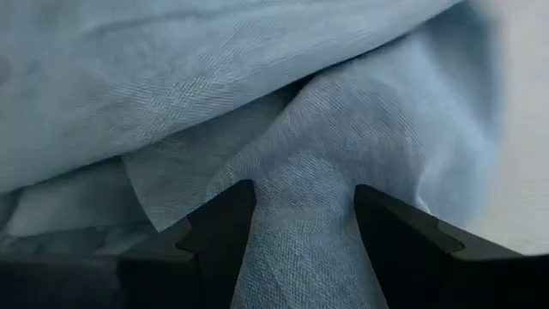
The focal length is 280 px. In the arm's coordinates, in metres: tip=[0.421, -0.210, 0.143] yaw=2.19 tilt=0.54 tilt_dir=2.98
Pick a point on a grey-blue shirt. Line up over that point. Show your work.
Grey-blue shirt: at (326, 172)
Where the gripper would land: (300, 203)
Gap right in the image: about 0.007 m
Gap up in the image: about 0.012 m
Image right, in the arm's axes = (cos(yaw), sin(yaw)) = (cos(2.19), sin(2.19)) = (-0.580, 0.814)
Image up, in the arm's axes = (-sin(yaw), cos(yaw)) = (-0.814, -0.580)
Move = gap right * image right + gap up * image up = 0.007 * (-0.580, 0.814) + 0.012 * (-0.814, -0.580) = (-0.014, -0.001) m
Target = tip + move = (0.421, -0.210) + (-0.014, -0.001) = (0.407, -0.211) m
Length of the move = sqrt((-0.014)^2 + (-0.001)^2) = 0.014 m
Already lined up (within 0.02 m)? 0.014 < 0.02, so yes
